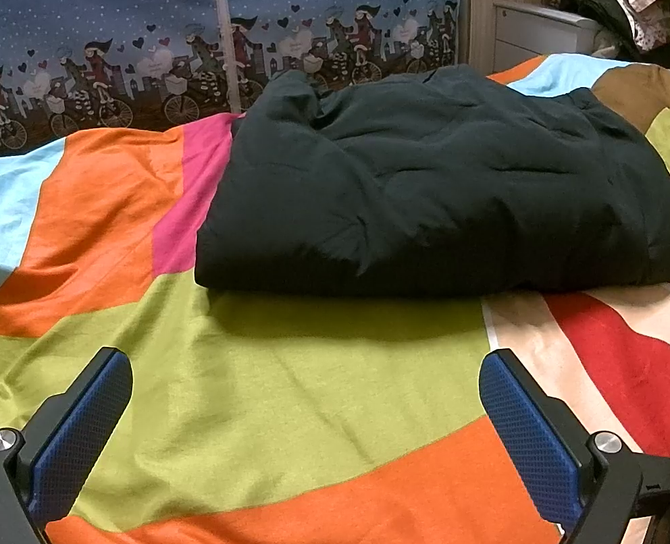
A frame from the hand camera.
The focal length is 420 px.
The distance separating point (24, 177) and the colourful patchwork bedspread near (232, 385) is roughly 15.8 inches.
The z-distance from the camera to the colourful patchwork bedspread near (232, 385) is 11.5 inches.
Point (495, 119) appears at a camera distance of 13.4 inches.
From the look of it, point (329, 420) is 10.8 inches from the camera.
The real-world distance between point (325, 327) and point (495, 119) is approximately 9.3 inches.
The estimated depth of point (325, 327) from the camera is 13.1 inches.
